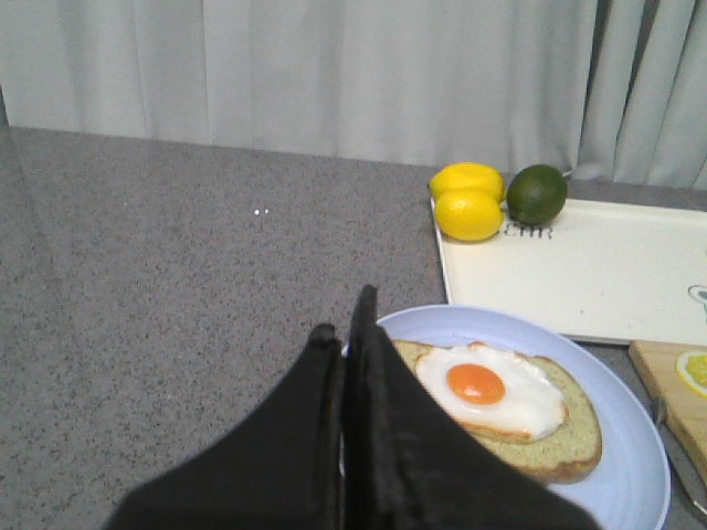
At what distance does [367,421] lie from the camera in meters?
0.083

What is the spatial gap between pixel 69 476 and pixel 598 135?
71.7 cm

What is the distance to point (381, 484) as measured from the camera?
6.5 cm

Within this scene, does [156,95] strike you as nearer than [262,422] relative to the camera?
No

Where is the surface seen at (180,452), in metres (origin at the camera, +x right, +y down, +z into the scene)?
(-0.115, 0.140, 0.360)

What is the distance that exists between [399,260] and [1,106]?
60.6 centimetres

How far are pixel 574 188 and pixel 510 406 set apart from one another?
1.577 ft

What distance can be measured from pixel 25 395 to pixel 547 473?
1.179 feet

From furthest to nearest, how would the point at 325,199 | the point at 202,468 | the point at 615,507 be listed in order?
1. the point at 325,199
2. the point at 615,507
3. the point at 202,468

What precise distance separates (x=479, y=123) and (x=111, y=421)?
583 mm

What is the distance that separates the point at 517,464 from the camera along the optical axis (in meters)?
0.343

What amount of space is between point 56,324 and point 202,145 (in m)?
0.388

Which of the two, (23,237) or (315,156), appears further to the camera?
(315,156)

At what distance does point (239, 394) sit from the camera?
40.3 centimetres

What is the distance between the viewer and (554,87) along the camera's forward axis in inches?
28.16

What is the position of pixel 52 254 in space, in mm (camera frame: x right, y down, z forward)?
(-293, 14, 530)

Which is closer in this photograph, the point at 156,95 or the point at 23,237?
the point at 23,237

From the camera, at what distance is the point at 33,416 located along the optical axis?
37.4 cm

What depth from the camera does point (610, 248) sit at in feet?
2.035

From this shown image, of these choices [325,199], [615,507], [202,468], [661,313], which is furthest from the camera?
[325,199]

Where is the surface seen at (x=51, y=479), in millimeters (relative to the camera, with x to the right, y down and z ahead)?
(-187, 148, 337)

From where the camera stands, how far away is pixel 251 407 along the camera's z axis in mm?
393

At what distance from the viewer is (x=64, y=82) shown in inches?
28.97
